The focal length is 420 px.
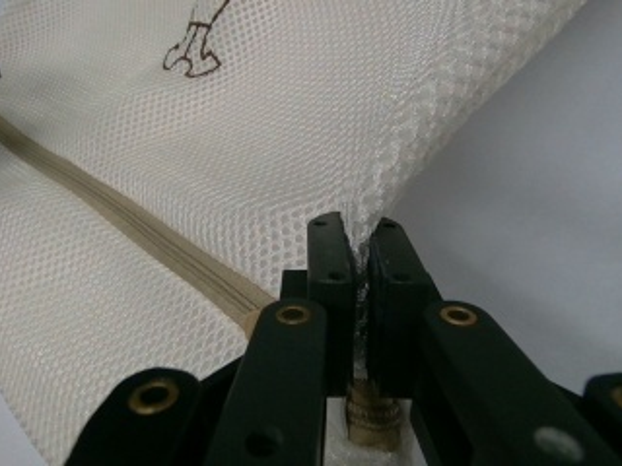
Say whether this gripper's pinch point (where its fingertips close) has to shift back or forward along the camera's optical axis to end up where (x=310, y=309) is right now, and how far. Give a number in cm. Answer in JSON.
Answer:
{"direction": "back", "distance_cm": 3.9}

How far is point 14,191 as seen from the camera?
224 mm

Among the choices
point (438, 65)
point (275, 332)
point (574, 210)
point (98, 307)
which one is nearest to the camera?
point (275, 332)

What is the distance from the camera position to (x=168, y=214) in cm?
19.0

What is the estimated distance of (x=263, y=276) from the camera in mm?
151

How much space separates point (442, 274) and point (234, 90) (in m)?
0.14

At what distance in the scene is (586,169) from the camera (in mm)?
143

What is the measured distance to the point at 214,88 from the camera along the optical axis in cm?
21.9

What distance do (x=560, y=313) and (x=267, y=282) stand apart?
0.09 m

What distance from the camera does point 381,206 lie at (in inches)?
4.27

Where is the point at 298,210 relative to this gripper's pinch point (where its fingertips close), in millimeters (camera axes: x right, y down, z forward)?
(-15, -15, 52)

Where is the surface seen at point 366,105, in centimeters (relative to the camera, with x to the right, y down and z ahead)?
(2.4, -5.5, 18.2)

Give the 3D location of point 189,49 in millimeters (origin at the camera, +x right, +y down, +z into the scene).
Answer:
(-68, -104, 238)

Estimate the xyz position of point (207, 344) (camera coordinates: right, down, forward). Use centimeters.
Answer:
(-3.6, 3.9, 14.8)

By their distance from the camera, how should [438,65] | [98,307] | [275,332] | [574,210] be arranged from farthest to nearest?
[98,307], [574,210], [438,65], [275,332]

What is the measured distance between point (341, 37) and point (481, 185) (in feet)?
0.34

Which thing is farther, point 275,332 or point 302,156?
point 302,156

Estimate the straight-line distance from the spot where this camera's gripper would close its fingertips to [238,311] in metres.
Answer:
0.06

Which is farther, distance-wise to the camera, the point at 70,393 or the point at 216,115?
the point at 216,115

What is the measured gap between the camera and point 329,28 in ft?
0.68

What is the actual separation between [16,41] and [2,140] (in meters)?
0.09

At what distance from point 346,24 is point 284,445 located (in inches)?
8.02

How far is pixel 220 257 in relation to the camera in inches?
6.60

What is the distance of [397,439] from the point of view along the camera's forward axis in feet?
0.29

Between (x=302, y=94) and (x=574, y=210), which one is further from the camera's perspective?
(x=302, y=94)

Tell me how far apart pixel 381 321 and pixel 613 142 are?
0.12 m

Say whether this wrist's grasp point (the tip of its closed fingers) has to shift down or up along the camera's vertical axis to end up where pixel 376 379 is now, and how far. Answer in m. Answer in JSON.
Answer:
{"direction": "down", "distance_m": 0.023}
